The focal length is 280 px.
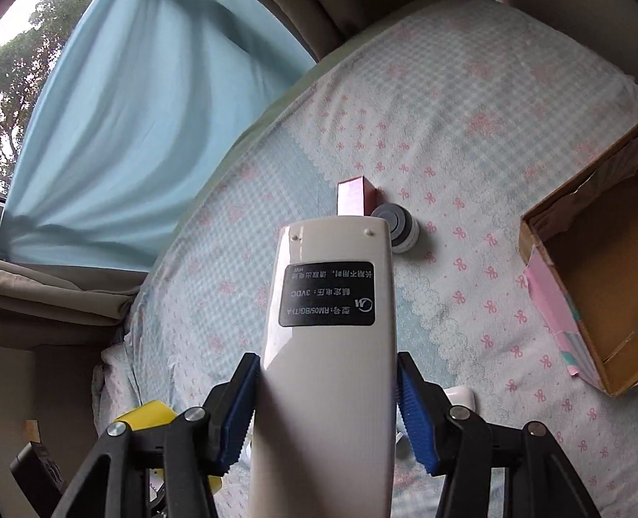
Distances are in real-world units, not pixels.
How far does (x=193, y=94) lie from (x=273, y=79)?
10.03 inches

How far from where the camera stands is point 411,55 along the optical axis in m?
0.40

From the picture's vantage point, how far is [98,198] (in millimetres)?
732

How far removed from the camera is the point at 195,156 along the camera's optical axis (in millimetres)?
831

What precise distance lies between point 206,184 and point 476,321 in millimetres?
652

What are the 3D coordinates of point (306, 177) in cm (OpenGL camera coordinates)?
(-2.3, 14.2, -47.1)

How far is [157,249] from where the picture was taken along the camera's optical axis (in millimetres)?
1030

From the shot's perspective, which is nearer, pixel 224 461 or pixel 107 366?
pixel 224 461

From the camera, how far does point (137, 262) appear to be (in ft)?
3.42

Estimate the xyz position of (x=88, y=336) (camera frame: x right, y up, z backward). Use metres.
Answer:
(-1.045, -0.311, -0.902)

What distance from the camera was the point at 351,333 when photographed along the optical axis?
10.8cm

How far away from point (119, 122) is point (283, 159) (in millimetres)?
582

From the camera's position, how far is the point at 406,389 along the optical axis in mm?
95

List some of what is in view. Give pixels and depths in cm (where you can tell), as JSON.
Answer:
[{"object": "white remote control", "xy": [328, 368], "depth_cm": 10.2}, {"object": "tape roll", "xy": [144, 416]}]

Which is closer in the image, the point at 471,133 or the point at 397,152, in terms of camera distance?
the point at 471,133

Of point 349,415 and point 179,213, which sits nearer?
point 349,415

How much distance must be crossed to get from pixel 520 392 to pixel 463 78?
45.5 centimetres

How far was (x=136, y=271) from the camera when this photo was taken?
1045 millimetres
